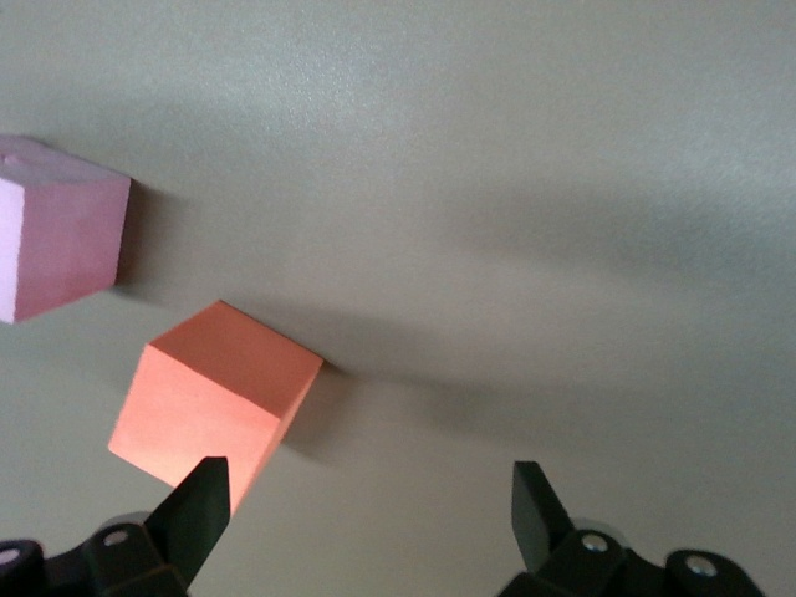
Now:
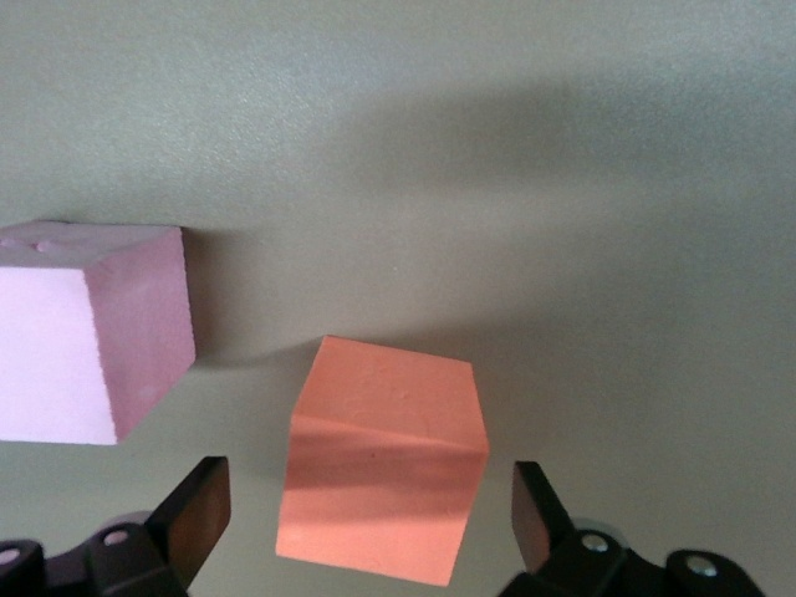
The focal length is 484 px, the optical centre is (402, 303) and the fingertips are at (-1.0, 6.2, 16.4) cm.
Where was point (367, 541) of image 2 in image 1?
[177, 461]
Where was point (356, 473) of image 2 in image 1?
[182, 405]
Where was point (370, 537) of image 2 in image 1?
[180, 459]
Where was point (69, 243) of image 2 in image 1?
[30, 162]
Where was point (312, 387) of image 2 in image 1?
[177, 331]
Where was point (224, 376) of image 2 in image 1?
[131, 304]
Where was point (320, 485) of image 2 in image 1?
[153, 406]
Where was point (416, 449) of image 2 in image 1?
[229, 401]
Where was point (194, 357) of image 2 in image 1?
[113, 282]
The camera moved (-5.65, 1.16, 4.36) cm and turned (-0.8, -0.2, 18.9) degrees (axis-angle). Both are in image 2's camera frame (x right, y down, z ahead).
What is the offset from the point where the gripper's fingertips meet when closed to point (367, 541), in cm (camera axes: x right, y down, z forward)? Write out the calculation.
Same point in image 1: (177, 461)
Lens distortion: small
Corrected for the turn = (177, 461) rotated by (0.8, 0.2, -18.9) degrees = (242, 517)
Parallax in x = 242 - 367 = -125 px
Pixels from centre = 242 - 402 = -160 px
Depth = (focal length · move right - pixels from centre · move ahead) / parallax = (484 · (-5.65) - (-160) · 4.36) / (-125) = (-2734.6 - (-697.6)) / (-125) = -2037 / (-125) = 16.3 cm
Right of the camera = (x - centre x) · depth / focal length = (367 - 402) · 16.3 / 484 = -1.2 cm
Down from the camera = (y - centre y) · depth / focal length = (541 - 303) · 16.3 / 484 = 8.0 cm
From the fingertips = (right, down, depth) - fingertips = (-1.2, 8.0, 16.3) - (-1.0, 6.2, 16.4) = (-0.2, 1.8, -0.1) cm
If I closed now, would that point be between the fingertips? maybe
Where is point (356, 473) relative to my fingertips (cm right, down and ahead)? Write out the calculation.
Same point in image 1: (182, 405)
Lens distortion: small
Corrected for the turn = (182, 405) rotated by (0.8, 0.2, -18.9) degrees = (228, 463)
Parallax in x = 228 - 356 = -128 px
Pixels from centre = 228 - 402 = -174 px
Depth = (focal length · move right - pixels from centre · move ahead) / parallax = (484 · (-5.65) - (-174) · 4.36) / (-128) = (-2734.6 - (-758.64)) / (-128) = -1975.96 / (-128) = 15.4 cm
Right of the camera = (x - centre x) · depth / focal length = (356 - 402) · 15.4 / 484 = -1.5 cm
Down from the camera = (y - centre y) · depth / focal length = (473 - 303) · 15.4 / 484 = 5.4 cm
From the fingertips = (right, down, depth) - fingertips = (-1.5, 5.4, 15.4) - (-1.0, 6.2, 16.4) = (-0.5, -0.8, -1.0) cm
If I closed now, would that point be between the fingertips? yes
